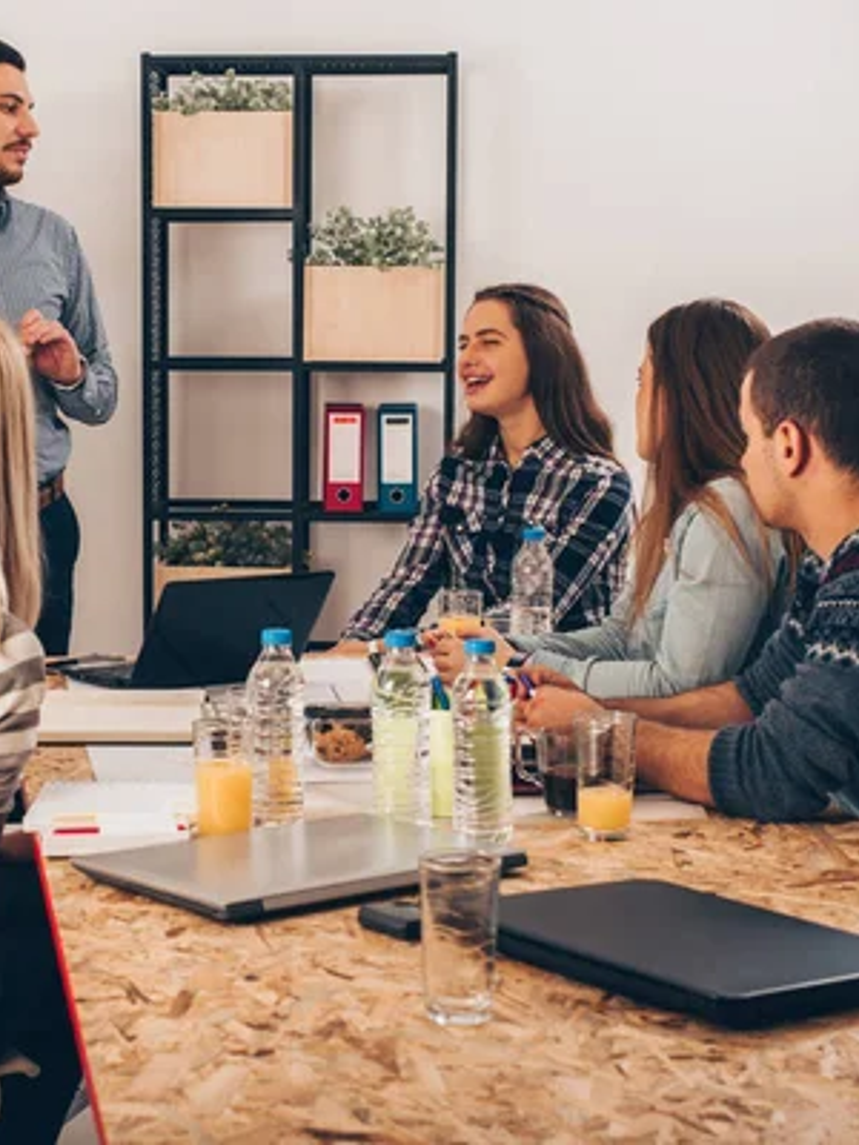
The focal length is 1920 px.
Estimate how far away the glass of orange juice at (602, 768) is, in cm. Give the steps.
Endpoints: (605, 711), (605, 841)
Real span ~ 13.3 cm
Span in pixels = 841 - 711 = 130 px
Distance = focal length * real span / span in pixels = 1920 * 13.3 / 130 = 196.4 cm
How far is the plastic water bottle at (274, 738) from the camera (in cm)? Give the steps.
Endpoints: (271, 627), (281, 824)
Real span ~ 20.8 cm
Span in pixels = sqrt((281 - 271)**2 + (824 - 627)**2) = 197 px
Distance = focal length * real span / span in pixels = 1920 * 20.8 / 197 = 202.7 cm
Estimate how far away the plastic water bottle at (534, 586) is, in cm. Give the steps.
Endpoints: (531, 524), (531, 635)
Real span ~ 19.6 cm
Span in pixels = 635 - 524 = 111 px
Distance = focal length * real span / span in pixels = 1920 * 19.6 / 111 = 339.0 cm
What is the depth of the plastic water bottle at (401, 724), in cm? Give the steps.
Endpoints: (402, 628), (397, 818)
Real span ~ 19.9 cm
Span in pixels = sqrt((402 - 397)**2 + (818 - 628)**2) = 190 px
Distance = focal length * real span / span in pixels = 1920 * 19.9 / 190 = 201.1 cm
